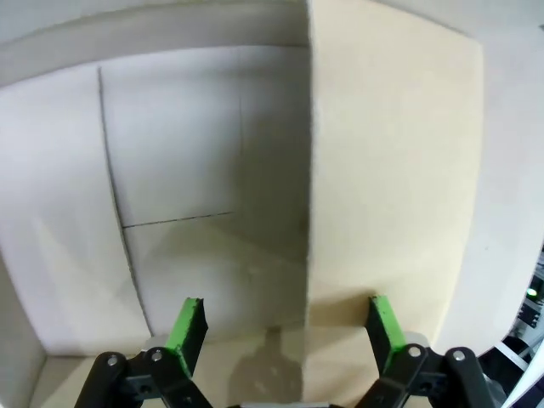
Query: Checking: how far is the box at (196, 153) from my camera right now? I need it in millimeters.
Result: The box at (196, 153) sits about 210 mm away.
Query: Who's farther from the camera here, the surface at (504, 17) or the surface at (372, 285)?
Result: My answer is the surface at (504, 17).
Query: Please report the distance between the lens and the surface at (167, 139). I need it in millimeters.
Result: 201 mm, roughly.
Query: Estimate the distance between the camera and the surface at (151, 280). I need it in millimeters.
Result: Approximately 230 mm.
